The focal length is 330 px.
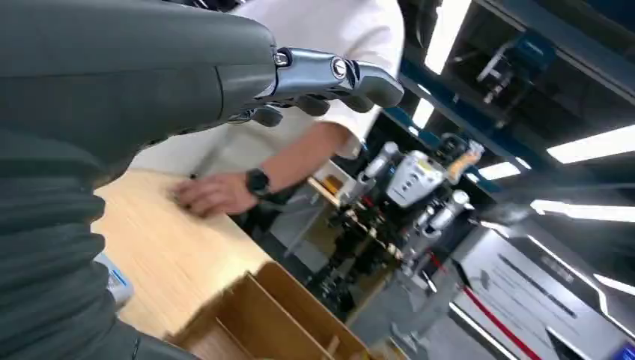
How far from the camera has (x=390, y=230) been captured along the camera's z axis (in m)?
2.432

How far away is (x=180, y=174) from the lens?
746 millimetres

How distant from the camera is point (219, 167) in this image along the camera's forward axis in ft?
2.678
